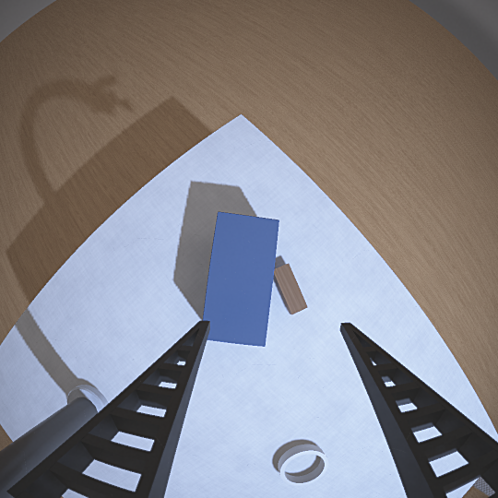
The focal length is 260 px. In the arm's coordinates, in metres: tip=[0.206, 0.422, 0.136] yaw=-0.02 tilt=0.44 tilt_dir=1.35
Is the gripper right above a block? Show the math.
Block: pixel (290, 289)
Going straight down, the gripper lands at: (249, 305)
Offset right in the image ≈ 0.070 m
Offset up in the image ≈ 0.023 m
Image right, in the arm's axes = (cos(yaw), sin(yaw)) = (cos(-0.02), sin(-0.02)) = (1.000, -0.020)
Image up, in the arm's axes = (-sin(yaw), cos(yaw)) = (0.020, 1.000)
Move = offset right × image right + offset up × image up = 0.070 × (1.000, -0.020) + 0.023 × (0.020, 1.000) = (0.070, 0.022) m
Target = tip + move = (0.206, 0.422) + (0.070, 0.022) = (0.276, 0.444) m
Distance to move = √(0.070² + 0.022²) = 0.073 m
Lined up (within 0.02 m)? 0.073 ≥ 0.02, so no
